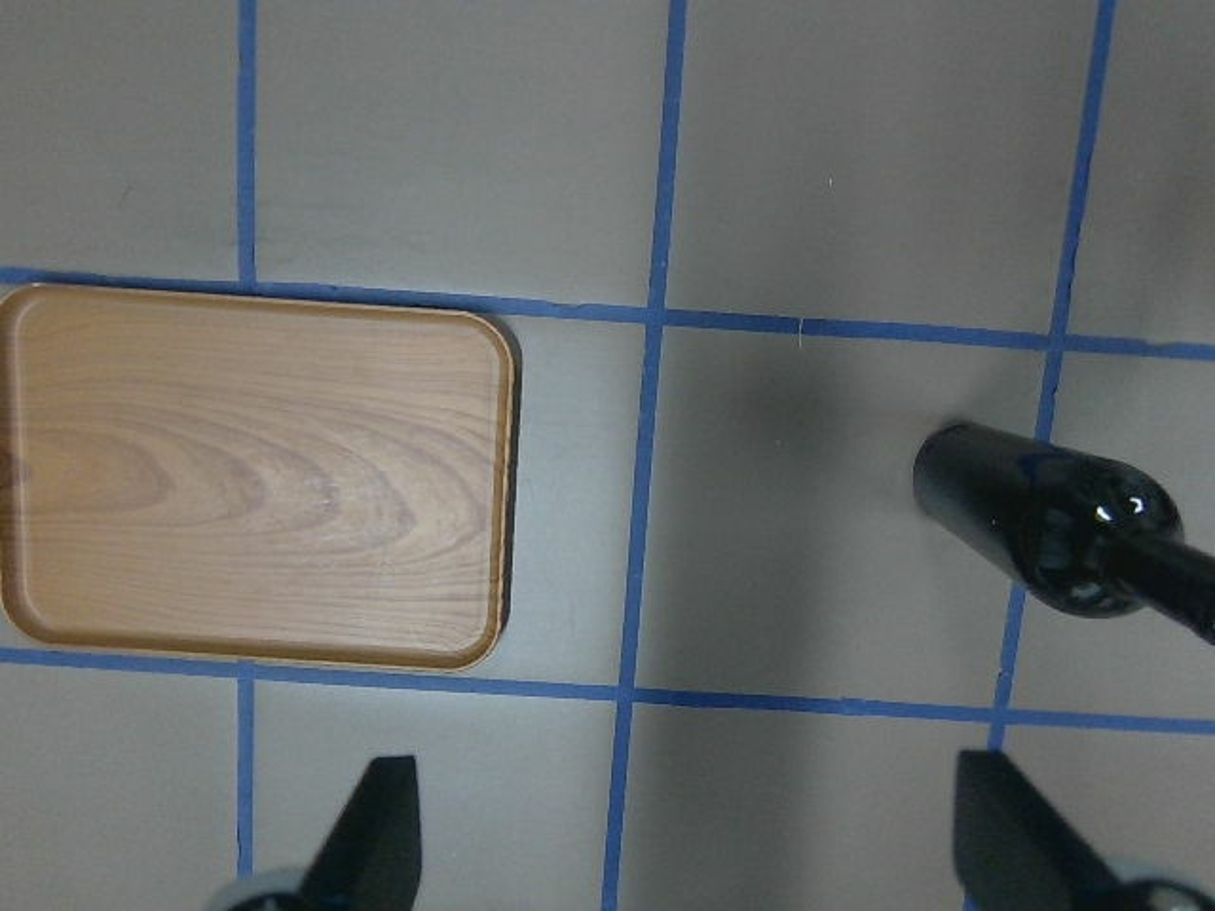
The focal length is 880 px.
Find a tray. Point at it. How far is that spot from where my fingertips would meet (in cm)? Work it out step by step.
Where the fingertips would meet: at (680, 773), depth ≈ 16.0 cm
Tray: at (242, 475), depth ≈ 53.5 cm
Forward = object depth - fingertip depth = 53.5 - 16.0 = 37.5 cm
Right of the fingertips ≈ -24.0 cm
Down from the fingertips ≈ -4.5 cm
Total distance = √(forward² + right² + down²) = √(37.5² + (-24.0)² + (-4.5)²) = 44.7 cm
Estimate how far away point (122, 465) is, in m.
0.533
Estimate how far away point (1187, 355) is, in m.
0.530
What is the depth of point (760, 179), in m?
0.511
